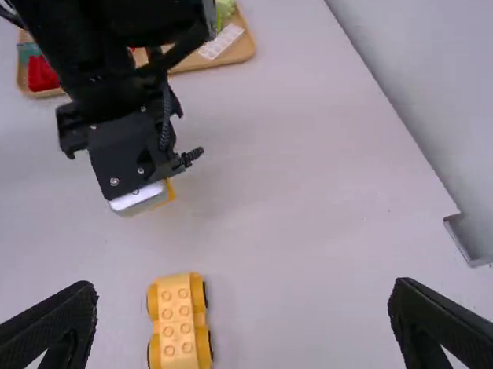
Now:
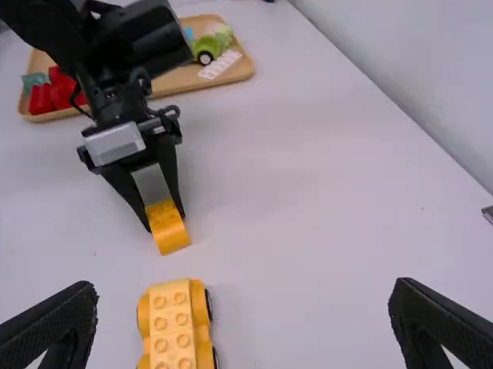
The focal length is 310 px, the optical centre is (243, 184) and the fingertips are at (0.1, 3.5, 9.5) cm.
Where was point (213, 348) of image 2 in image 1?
[208, 331]
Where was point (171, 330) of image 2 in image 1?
[175, 319]
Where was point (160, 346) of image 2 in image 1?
[167, 332]
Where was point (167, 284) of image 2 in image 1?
[171, 279]
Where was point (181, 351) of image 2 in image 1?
[184, 336]
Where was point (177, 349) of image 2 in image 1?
[181, 335]
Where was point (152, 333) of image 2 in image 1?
[160, 320]
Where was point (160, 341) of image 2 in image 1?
[168, 328]
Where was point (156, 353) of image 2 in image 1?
[164, 337]
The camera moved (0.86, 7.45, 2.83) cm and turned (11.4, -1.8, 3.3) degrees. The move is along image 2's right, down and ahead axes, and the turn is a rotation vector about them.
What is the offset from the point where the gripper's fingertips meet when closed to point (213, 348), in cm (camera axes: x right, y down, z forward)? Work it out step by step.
Match in image 1: (208, 331)
Lens distortion: small
Without the rotation = (208, 331) rotated by (-11.4, 1.8, -3.3) degrees = (226, 417)
Shift in y = 417 − 348 = 69 px
Pixels from centre = 417 − 184 = 233 px
Depth = (focal length × move down − pixels from centre × move ahead) ÷ shift = (310 × 7.45 − 233 × 2.83) ÷ 69 = (2309.5 − 659.39) ÷ 69 = 1650.11 ÷ 69 = 23.9 cm
Right of the camera ≈ -2.3 cm
Down from the camera ≈ 12.8 cm
From the fingertips = (right, down, depth) − fingertips = (-2.3, 12.8, 23.9) − (0.1, 3.5, 9.5) = (-2.4, 9.3, 14.4) cm
Would closing now pinch that exact spot? no
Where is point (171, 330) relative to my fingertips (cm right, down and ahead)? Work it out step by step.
Match in image 1: (175, 319)
Lens distortion: small
Without the rotation = (175, 319) rotated by (-11.4, 1.8, -3.3) degrees = (188, 403)
Shift in y = 403 − 330 = 73 px
Pixels from centre = 403 − 184 = 219 px
Depth = (focal length × move down − pixels from centre × move ahead) ÷ shift = (310 × 7.45 − 219 × 2.83) ÷ 73 = (2309.5 − 619.77) ÷ 73 = 1689.73 ÷ 73 = 23.1 cm
Right of the camera ≈ -5.5 cm
Down from the camera ≈ 11.1 cm
From the fingertips = (right, down, depth) − fingertips = (-5.5, 11.1, 23.1) − (0.1, 3.5, 9.5) = (-5.6, 7.6, 13.6) cm
Would closing now pinch that exact spot? no
